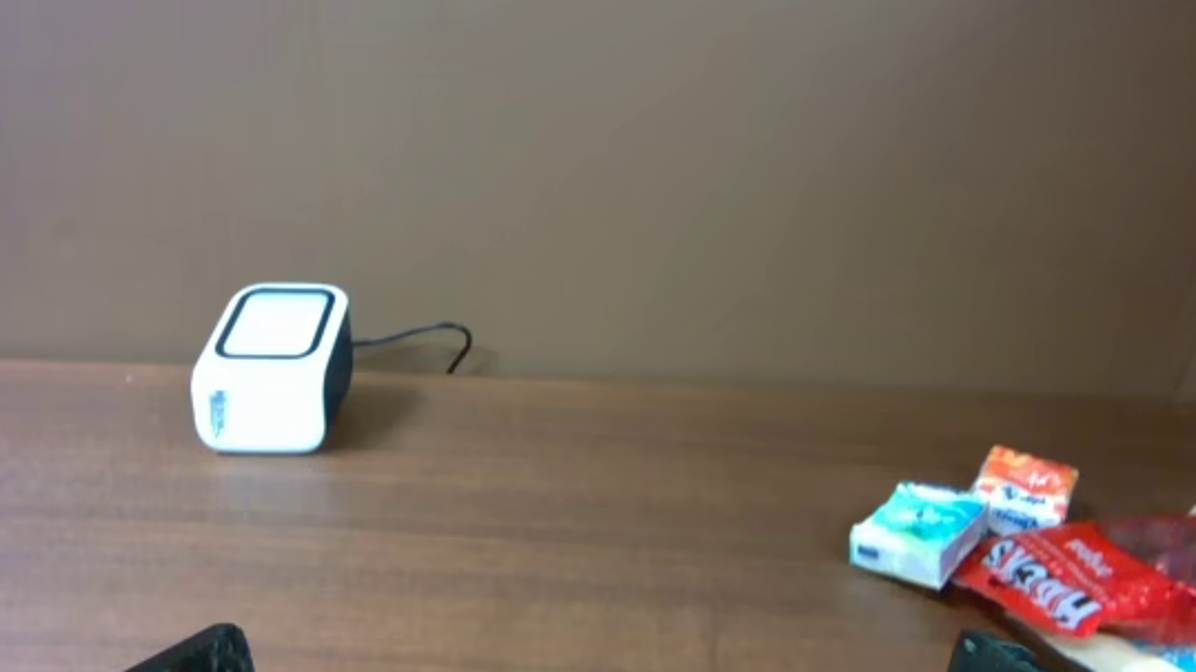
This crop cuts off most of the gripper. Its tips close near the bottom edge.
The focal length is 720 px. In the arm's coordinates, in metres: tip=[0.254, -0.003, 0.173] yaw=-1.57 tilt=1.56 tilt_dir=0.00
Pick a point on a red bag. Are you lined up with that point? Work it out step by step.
Red bag: at (1166, 579)
Spot straight below the gripper: below the picture
Error right in the picture: about 0.261 m
Error up in the picture: about 0.185 m
Picture right, in the arm's axes = (cos(yaw), sin(yaw)) = (cos(-1.57), sin(-1.57)) = (0.001, -1.000)
Picture up, in the arm's axes = (-sin(yaw), cos(yaw)) = (1.000, 0.001)
Move = error right * picture right + error up * picture up = 0.261 * (0.001, -1.000) + 0.185 * (1.000, 0.001) = (0.185, -0.261) m
Target = tip + move = (0.254, -0.003) + (0.185, -0.261) = (0.439, -0.264) m
Distance to move = sqrt(0.185^2 + (-0.261)^2) = 0.320 m
Lined up (within 0.02 m)? 0.320 >= 0.02, so no
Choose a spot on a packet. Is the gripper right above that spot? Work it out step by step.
Packet: at (1021, 484)
Spot straight below the gripper: below the picture
Error right in the picture: about 0.274 m
Error up in the picture: about 0.317 m
Picture right, in the arm's axes = (cos(yaw), sin(yaw)) = (cos(-1.57), sin(-1.57)) = (0.001, -1.000)
Picture up, in the arm's axes = (-sin(yaw), cos(yaw)) = (1.000, 0.001)
Move = error right * picture right + error up * picture up = 0.274 * (0.001, -1.000) + 0.317 * (1.000, 0.001) = (0.317, -0.274) m
Target = tip + move = (0.254, -0.003) + (0.317, -0.274) = (0.571, -0.277) m
Distance to move = sqrt(0.317^2 + (-0.274)^2) = 0.419 m
Lined up (within 0.02 m)? 0.419 >= 0.02, so no
